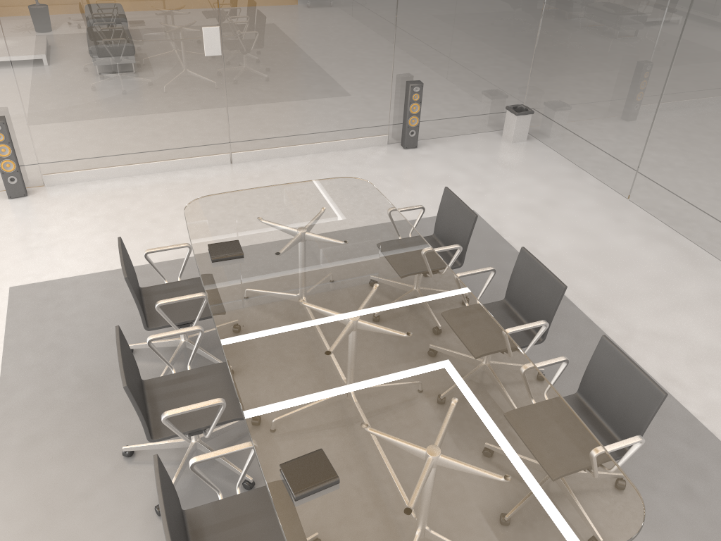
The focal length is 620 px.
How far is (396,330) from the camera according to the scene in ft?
10.3

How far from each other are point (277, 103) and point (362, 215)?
254 cm

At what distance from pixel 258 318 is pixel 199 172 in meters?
3.33

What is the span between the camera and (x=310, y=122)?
6340 millimetres

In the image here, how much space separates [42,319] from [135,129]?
2.25 metres

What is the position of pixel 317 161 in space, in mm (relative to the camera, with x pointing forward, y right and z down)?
(6393, -443, -1114)

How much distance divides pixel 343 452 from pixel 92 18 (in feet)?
14.4

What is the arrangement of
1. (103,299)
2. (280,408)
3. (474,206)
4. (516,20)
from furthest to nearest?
(516,20)
(474,206)
(103,299)
(280,408)

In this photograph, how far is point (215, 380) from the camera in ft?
10.5

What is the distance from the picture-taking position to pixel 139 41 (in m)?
5.34

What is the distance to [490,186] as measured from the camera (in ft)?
20.0

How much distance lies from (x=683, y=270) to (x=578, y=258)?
0.82m

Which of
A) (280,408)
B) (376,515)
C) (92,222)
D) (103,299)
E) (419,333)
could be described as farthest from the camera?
(92,222)

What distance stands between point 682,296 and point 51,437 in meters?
4.37

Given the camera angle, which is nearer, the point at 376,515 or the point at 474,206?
the point at 376,515

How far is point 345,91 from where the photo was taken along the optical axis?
20.6 ft

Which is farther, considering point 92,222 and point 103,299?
point 92,222

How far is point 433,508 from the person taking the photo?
2.30 meters

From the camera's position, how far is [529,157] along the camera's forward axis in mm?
6698

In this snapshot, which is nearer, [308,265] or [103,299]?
[308,265]

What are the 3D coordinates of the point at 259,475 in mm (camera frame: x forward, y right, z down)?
(3238, -524, 1065)

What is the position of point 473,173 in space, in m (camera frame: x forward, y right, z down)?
(6.32, 1.14, -0.98)

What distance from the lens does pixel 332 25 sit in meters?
5.88
